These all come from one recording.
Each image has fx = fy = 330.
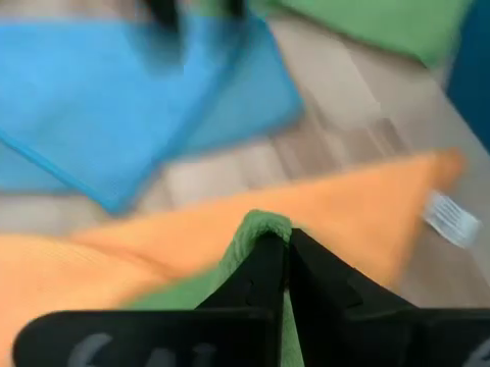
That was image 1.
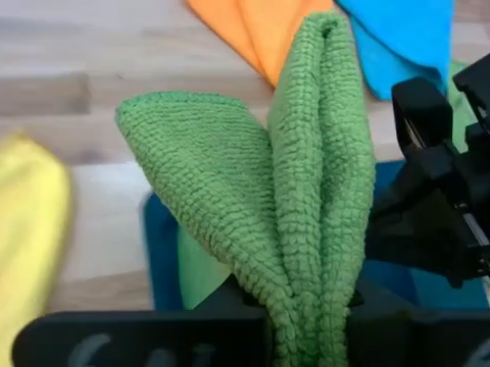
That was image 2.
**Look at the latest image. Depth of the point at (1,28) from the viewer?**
Looks like 272 mm.

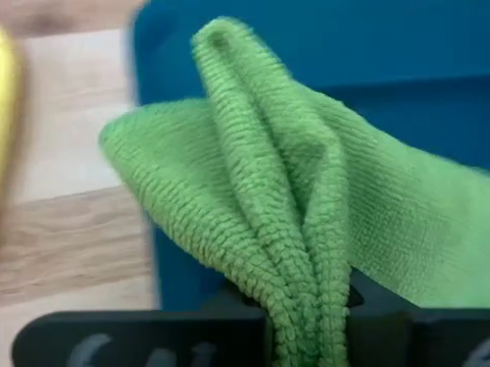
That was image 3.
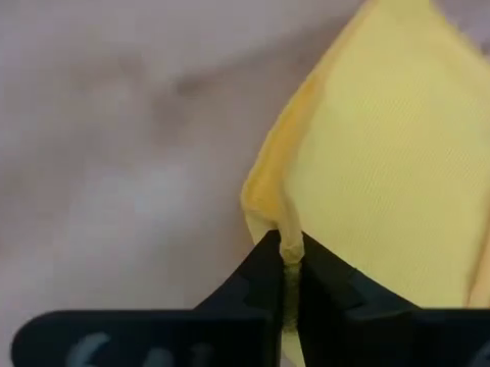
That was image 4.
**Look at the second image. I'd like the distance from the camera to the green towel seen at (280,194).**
About 71 mm.

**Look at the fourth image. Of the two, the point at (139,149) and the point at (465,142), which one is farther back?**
The point at (465,142) is farther.

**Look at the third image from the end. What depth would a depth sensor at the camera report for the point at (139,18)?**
Somewhere near 308 mm.

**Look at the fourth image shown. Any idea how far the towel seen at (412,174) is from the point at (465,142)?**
Just about 38 mm.

